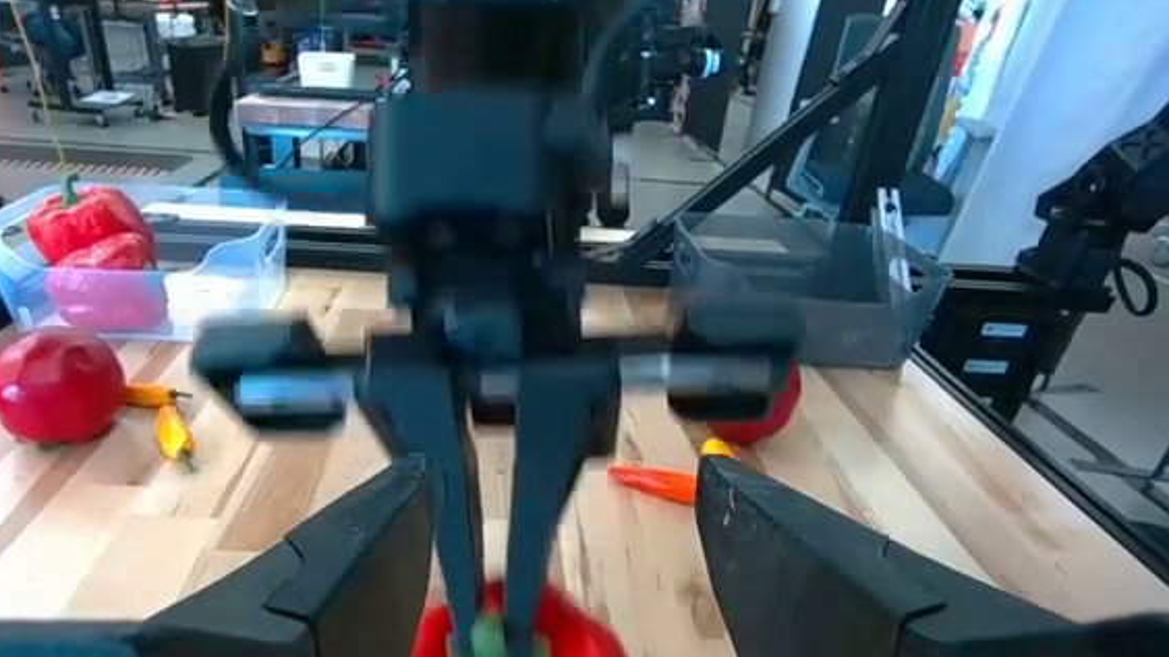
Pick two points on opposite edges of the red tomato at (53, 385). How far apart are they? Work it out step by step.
True span ≈ 6.5 cm
Opposite edges: (53, 328), (53, 442)
Span in pixels = 442 - 328 = 114 px
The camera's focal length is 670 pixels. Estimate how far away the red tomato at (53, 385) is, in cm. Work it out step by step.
Distance from the camera = focal length * true span / span in pixels = 670 * 6.5 / 114 = 38.2 cm
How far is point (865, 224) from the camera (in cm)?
61.6
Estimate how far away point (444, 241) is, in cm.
18.0
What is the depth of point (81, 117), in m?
4.765
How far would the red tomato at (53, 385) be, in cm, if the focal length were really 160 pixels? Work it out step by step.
Distance from the camera = focal length * true span / span in pixels = 160 * 6.5 / 114 = 9.1 cm
